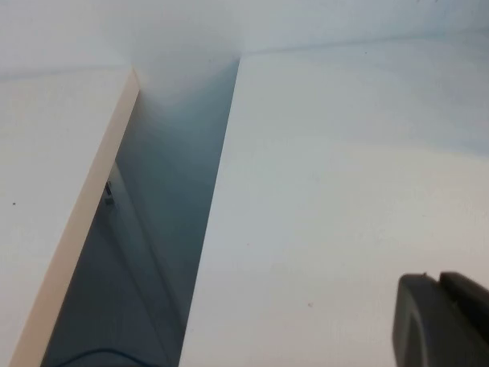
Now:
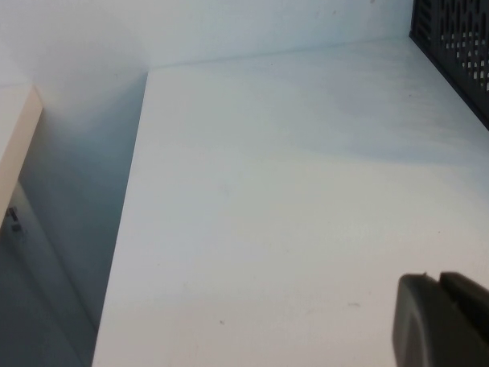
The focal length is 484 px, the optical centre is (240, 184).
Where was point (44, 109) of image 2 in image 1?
[141, 91]
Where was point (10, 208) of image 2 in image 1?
[105, 183]
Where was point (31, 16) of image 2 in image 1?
[136, 2]
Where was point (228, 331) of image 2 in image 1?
[314, 313]
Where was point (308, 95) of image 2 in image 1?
[404, 85]
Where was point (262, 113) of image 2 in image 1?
[354, 102]
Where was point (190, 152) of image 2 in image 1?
[280, 138]
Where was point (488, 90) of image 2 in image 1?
out of view
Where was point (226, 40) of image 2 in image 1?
[320, 28]
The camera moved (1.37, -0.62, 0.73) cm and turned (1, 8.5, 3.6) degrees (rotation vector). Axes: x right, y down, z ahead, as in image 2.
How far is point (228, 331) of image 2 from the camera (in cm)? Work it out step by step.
Match in image 1: (314, 313)
Lens distortion: small
Without the rotation = (314, 313) rotated by (-1, -8.5, -3.6) degrees = (250, 318)
Shift in x = 250 - 228 = 22 px
Pixels from centre = 250 - 240 = 10 px
Depth = (focal length · move right - pixels from centre · move ahead) / shift = (484 · 1.37 - 10 · 0.73) / 22 = (663.08 - 7.3) / 22 = 655.78 / 22 = 29.8 cm
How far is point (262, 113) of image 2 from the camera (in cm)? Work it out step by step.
Match in image 1: (354, 102)
Lens distortion: small
Without the rotation = (354, 102) rotated by (-1, -8.5, -3.6) degrees = (275, 108)
Shift in x = 275 - 262 = 13 px
Pixels from centre = 275 - 240 = 35 px
Depth = (focal length · move right - pixels from centre · move ahead) / shift = (484 · 1.37 - 35 · 0.73) / 13 = (663.08 - 25.55) / 13 = 637.53 / 13 = 49.0 cm
